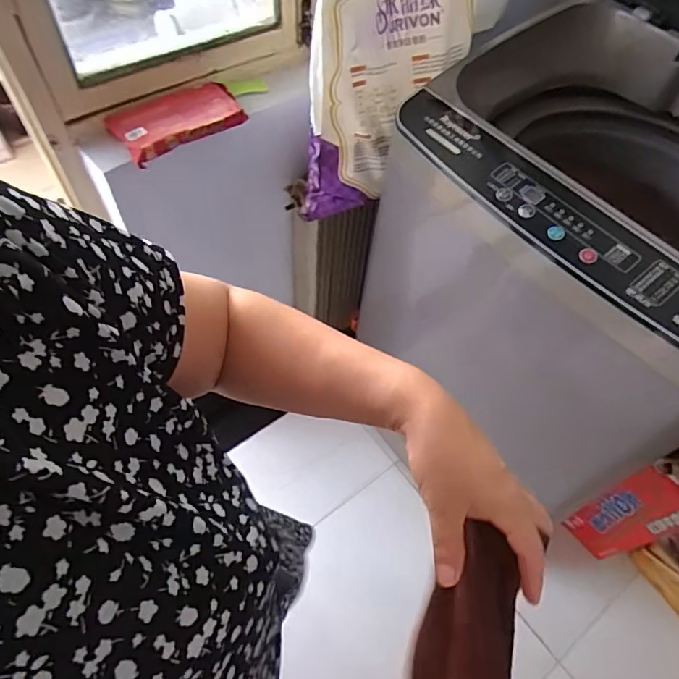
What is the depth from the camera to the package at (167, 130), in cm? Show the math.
Edge pixels: (122, 143), (231, 93)
Actual size parallel to the image plane ≈ 18.8 cm
Size in the image = √((231 - 122)² + (143 - 93)²) = 120 px
Focal length ≈ 510 px
Depth = focal length · actual size / size in the image = 510 · 18.8 / 120 = 79.9 cm
